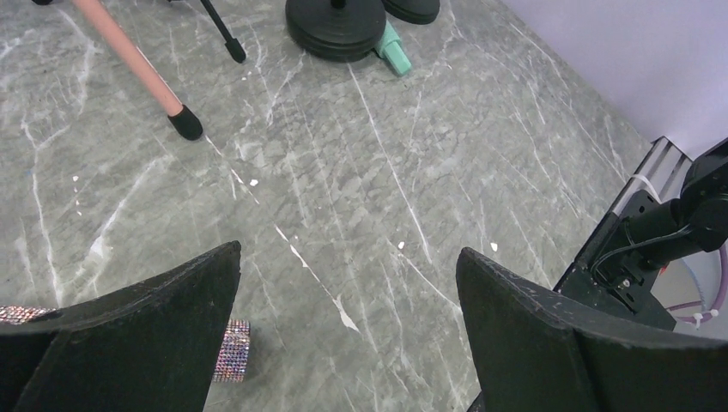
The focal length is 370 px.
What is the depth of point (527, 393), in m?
0.09
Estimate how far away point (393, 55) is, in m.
0.44
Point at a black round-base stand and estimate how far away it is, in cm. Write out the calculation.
Location: (335, 26)
Edges: (288, 30), (383, 30)
Span in pixels = 383 - 288 = 95 px
Actual span: about 10.8 cm
Depth = focal length * actual span / span in pixels = 370 * 10.8 / 95 = 42.1 cm
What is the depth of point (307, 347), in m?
0.27
